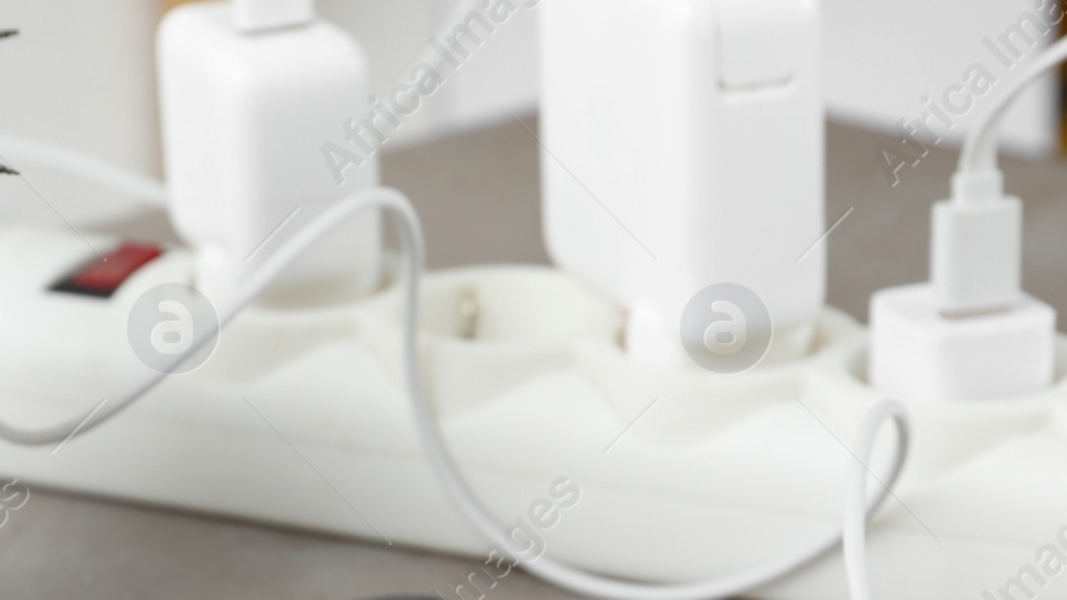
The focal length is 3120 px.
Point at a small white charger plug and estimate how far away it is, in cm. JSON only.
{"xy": [965, 310], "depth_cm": 56.0}
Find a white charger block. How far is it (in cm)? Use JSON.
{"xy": [683, 127], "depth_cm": 55.9}
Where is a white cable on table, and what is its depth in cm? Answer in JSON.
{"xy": [434, 426], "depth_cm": 58.2}
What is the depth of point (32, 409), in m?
0.619
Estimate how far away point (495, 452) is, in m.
0.580
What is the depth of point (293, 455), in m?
0.599
